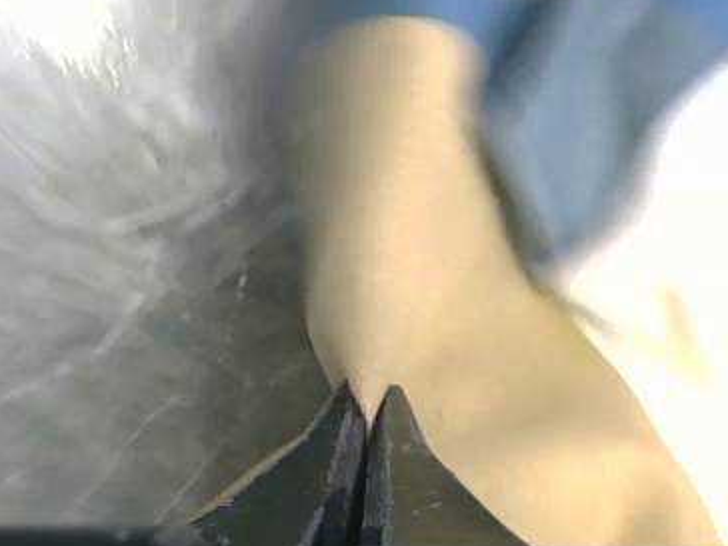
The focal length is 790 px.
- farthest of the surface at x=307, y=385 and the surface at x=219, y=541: the surface at x=307, y=385
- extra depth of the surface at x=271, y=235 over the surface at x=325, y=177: 4.1 cm
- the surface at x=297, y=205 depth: 22.7 cm
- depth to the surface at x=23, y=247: 19.8 cm
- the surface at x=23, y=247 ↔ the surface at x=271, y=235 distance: 6.4 cm
